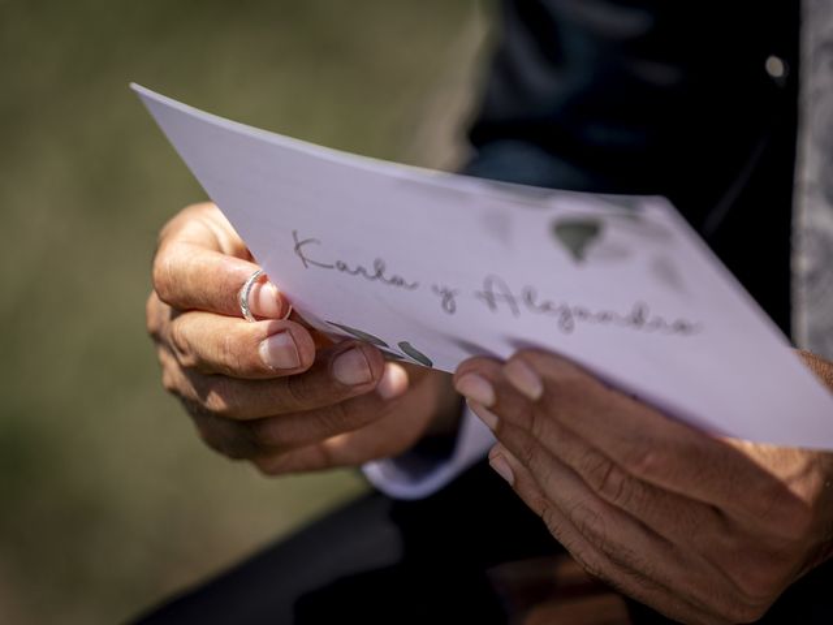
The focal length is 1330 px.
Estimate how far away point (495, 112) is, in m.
0.630
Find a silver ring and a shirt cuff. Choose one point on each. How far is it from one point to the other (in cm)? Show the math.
Silver ring: pixel (245, 296), depth ≈ 43.1 cm
Shirt cuff: pixel (431, 466), depth ≈ 56.7 cm
Offset in the image plane ≈ 9.4 cm
Depth offset = 56.7 - 43.1 = 13.6 cm
Straight-line distance = sqrt(offset in the image plane^2 + depth offset^2) = sqrt(9.4^2 + 13.6^2) = 16.5 cm
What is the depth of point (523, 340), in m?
0.366
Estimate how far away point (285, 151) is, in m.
0.357
